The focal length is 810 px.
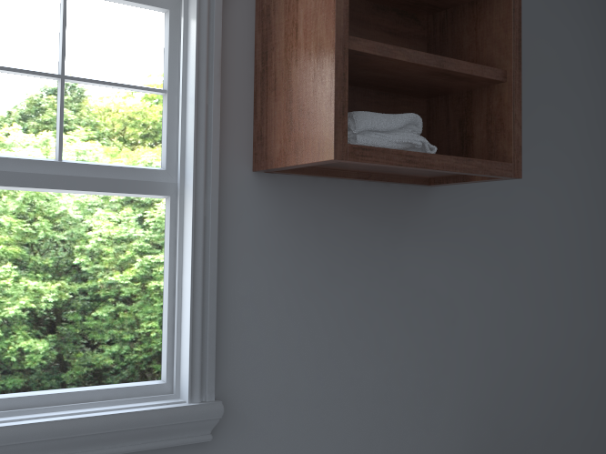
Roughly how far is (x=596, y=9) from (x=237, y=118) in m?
1.66

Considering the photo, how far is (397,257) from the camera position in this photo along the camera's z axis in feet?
7.87

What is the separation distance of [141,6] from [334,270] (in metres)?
0.87

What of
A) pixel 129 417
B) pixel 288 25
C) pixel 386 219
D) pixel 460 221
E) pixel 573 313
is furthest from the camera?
pixel 573 313

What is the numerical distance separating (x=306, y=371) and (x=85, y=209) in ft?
40.6

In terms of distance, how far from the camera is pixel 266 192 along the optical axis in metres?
2.14

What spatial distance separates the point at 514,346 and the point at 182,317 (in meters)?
1.22

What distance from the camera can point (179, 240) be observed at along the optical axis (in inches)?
79.7

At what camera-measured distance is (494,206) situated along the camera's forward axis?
104 inches

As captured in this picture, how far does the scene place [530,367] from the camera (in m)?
2.73

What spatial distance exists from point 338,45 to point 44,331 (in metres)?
12.5

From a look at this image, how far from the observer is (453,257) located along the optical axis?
2.53 m

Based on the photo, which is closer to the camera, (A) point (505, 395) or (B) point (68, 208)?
(A) point (505, 395)

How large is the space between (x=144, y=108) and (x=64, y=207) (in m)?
2.33

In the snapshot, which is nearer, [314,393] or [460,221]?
[314,393]

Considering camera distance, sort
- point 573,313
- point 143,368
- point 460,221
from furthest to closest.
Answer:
point 143,368 → point 573,313 → point 460,221

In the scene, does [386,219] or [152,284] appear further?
[152,284]

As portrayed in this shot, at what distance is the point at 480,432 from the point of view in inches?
102

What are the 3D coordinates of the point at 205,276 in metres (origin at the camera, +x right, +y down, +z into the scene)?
(-0.24, 0.12, 2.02)

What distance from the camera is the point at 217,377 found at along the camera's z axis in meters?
2.05

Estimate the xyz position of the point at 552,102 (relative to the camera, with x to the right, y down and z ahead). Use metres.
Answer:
(0.89, -0.44, 2.83)

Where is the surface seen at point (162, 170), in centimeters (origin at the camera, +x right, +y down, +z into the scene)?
(-35, -14, 205)

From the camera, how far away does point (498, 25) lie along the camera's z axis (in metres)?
2.23
